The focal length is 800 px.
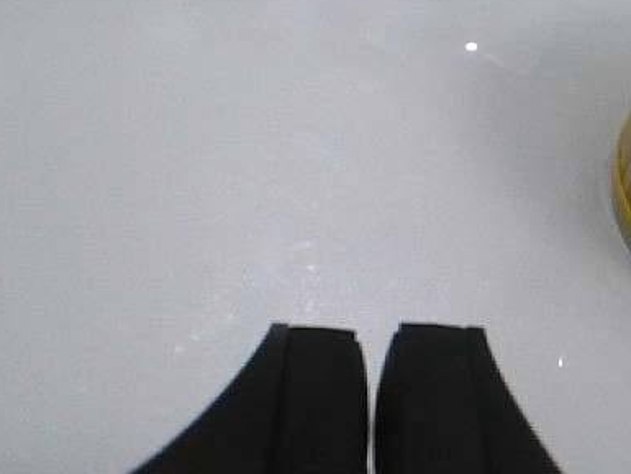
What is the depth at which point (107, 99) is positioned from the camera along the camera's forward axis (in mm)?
526

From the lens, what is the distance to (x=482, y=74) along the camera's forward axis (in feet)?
1.727

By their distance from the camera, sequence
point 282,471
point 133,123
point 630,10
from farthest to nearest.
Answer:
point 630,10, point 133,123, point 282,471

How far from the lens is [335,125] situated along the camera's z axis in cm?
50.0

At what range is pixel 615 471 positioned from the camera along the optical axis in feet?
1.129

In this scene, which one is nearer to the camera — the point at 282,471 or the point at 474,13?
the point at 282,471

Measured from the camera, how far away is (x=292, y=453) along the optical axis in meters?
0.086

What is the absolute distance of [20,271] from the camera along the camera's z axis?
43.6cm

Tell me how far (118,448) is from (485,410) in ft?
0.984

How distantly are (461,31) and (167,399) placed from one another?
329mm

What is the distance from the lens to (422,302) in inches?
16.06

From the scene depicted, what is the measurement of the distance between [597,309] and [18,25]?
1.441ft

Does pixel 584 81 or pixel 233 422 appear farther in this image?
pixel 584 81

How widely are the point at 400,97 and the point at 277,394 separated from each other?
0.436 meters

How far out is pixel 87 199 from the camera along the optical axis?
1.537ft

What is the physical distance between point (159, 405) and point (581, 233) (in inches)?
9.27

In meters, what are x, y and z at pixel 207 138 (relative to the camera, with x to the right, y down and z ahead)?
(-0.066, -0.061, 0.497)

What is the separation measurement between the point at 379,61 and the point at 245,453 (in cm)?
48.2

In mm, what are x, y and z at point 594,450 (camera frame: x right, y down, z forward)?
(122, 93, 351)

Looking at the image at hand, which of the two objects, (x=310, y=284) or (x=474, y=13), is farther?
(x=474, y=13)

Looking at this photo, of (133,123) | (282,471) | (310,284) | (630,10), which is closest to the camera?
(282,471)

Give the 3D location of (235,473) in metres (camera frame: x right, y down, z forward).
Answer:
(-0.008, 0.023, 0.080)

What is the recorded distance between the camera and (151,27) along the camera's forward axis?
578mm
